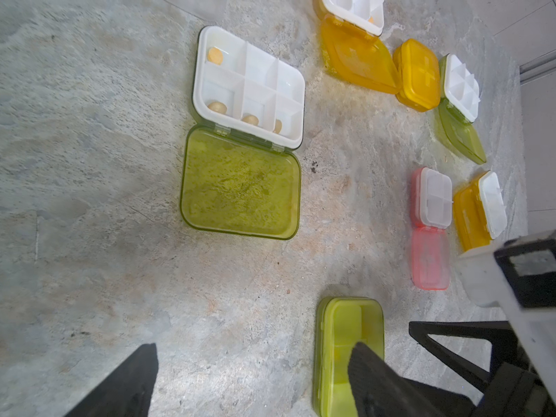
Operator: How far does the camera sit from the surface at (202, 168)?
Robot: It's 6.3 inches away.
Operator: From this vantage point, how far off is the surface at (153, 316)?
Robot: Somewhere near 5.2 inches.
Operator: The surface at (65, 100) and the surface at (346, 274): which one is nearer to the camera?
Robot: Closer: the surface at (65, 100)
